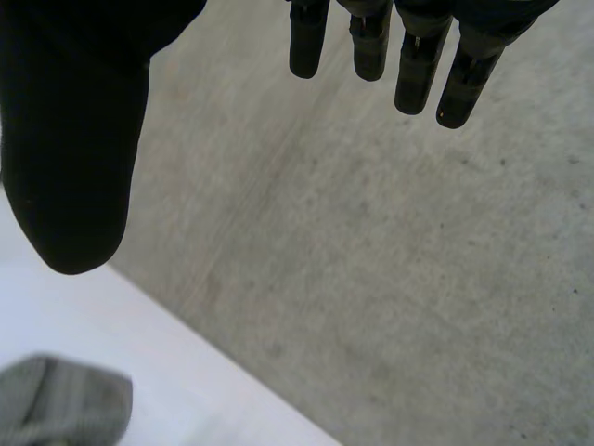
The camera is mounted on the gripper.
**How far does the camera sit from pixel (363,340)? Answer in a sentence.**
It's 27.0 inches away.

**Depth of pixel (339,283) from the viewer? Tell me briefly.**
27.6 inches or so.

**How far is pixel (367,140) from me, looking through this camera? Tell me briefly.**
Estimated at 27.4 inches.

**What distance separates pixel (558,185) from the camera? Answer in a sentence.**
That's 24.4 inches.

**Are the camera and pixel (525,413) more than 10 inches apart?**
yes

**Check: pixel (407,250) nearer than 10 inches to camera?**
no

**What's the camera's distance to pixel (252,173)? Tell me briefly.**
Roughly 29.3 inches from the viewpoint.

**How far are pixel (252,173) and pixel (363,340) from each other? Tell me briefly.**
Roughly 15.4 inches in a straight line.

